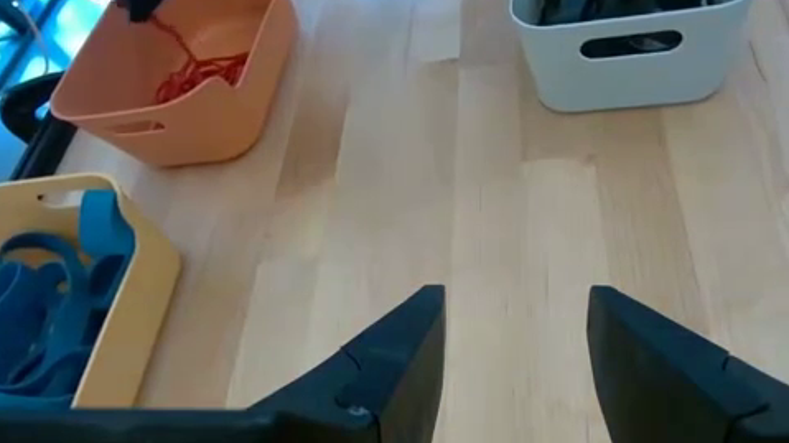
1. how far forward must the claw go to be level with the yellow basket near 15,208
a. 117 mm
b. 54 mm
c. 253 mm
c
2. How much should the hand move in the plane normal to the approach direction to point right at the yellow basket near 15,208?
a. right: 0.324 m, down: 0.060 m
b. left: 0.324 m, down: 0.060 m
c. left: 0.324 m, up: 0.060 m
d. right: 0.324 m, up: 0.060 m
b
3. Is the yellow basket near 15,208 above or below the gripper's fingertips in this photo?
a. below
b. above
b
